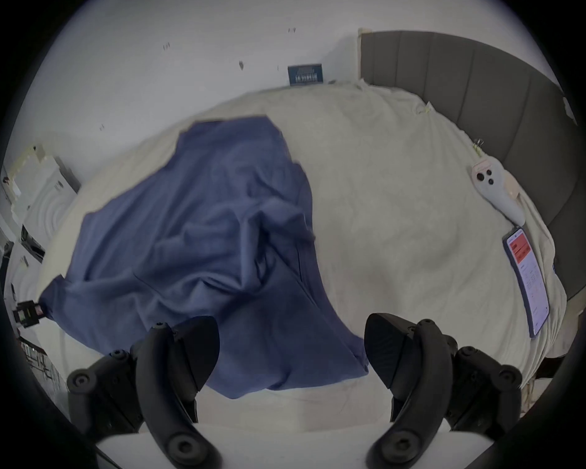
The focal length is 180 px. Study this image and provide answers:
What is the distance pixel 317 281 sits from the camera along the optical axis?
0.147m

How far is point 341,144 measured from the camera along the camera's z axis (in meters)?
0.250

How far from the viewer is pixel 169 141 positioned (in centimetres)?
43.6

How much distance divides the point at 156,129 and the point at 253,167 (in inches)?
40.71

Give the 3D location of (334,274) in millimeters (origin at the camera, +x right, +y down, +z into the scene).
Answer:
(36, 35, 148)

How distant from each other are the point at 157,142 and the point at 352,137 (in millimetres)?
705

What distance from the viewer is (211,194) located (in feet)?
0.734

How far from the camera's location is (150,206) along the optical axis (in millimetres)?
236

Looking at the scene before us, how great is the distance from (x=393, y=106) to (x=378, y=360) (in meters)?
0.538

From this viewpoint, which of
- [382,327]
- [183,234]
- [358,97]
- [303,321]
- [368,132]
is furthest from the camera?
[358,97]

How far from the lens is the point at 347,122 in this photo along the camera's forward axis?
296 mm

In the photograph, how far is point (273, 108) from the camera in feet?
1.332

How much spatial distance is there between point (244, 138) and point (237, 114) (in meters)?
0.256

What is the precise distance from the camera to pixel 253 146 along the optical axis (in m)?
0.257

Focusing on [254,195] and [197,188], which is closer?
[254,195]

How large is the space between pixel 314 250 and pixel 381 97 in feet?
1.797

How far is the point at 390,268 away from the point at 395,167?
0.152 m

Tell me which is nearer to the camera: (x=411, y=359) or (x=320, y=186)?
(x=411, y=359)

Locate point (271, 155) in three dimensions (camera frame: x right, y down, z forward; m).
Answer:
(-0.032, -0.116, 0.243)

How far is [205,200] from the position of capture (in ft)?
0.714

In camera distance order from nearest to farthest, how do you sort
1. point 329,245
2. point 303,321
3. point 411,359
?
1. point 411,359
2. point 303,321
3. point 329,245

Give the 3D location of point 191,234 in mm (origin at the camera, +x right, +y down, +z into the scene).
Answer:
(-122, 0, 189)

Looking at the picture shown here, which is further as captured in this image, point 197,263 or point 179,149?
point 179,149
